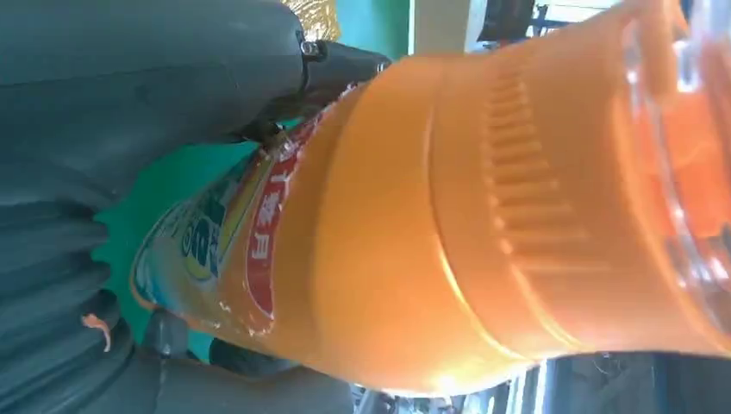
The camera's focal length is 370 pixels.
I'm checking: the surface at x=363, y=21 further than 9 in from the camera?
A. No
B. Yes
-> B
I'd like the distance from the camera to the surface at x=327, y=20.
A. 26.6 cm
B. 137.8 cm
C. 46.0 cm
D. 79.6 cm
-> C
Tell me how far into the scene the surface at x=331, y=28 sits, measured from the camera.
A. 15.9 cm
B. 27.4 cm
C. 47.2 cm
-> C
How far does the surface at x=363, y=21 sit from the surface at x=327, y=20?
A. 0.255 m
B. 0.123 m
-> B
